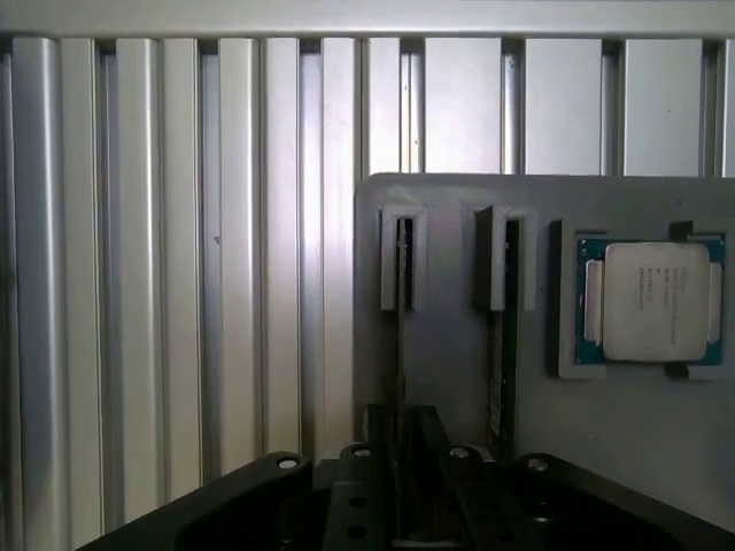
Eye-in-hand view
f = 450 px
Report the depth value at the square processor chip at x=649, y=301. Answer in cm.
15.8 centimeters
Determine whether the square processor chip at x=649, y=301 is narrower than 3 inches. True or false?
True
